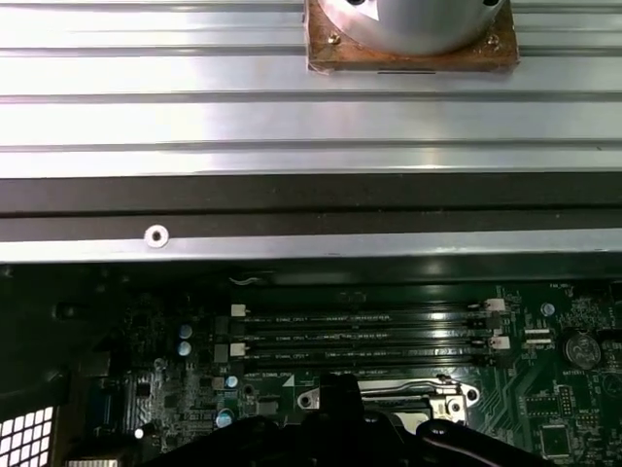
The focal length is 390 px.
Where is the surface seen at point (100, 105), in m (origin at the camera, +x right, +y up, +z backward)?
(-0.152, 0.096, -0.275)

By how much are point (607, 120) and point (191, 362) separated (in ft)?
1.099

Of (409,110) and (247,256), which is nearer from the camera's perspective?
(247,256)

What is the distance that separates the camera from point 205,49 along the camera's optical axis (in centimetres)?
28.7

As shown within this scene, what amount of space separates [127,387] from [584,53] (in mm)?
396

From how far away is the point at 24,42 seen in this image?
28.5 cm

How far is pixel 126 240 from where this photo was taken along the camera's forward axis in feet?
0.267

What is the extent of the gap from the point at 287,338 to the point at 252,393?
0.036 metres

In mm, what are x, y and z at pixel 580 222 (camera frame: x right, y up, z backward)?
(61, 4, -86)

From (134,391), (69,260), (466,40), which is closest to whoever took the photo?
(69,260)

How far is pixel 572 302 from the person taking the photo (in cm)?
23.1

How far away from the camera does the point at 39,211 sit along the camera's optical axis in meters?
0.081

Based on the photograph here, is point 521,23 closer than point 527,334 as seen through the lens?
No

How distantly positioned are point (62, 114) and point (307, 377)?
0.819 ft

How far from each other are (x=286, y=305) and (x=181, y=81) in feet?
0.599

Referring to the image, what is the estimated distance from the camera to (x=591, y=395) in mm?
219

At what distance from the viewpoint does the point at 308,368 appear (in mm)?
217

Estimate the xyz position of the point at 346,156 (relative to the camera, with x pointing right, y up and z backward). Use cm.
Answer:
(2.5, 5.8, -27.1)

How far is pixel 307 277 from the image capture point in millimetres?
212

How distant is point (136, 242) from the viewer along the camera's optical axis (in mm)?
81

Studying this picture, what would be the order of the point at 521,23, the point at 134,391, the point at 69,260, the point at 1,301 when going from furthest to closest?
1. the point at 521,23
2. the point at 134,391
3. the point at 1,301
4. the point at 69,260

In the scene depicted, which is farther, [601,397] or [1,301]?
[601,397]

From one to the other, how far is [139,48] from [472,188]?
0.292m
